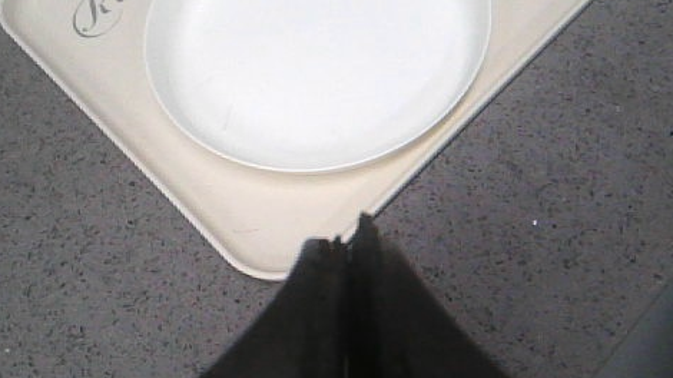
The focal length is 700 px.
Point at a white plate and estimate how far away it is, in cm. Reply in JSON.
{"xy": [318, 27], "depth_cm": 38.8}
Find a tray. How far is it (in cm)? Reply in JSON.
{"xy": [73, 6], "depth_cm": 41.9}
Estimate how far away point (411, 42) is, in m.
0.38
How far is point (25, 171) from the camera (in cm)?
36.8
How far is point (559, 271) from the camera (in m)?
0.31
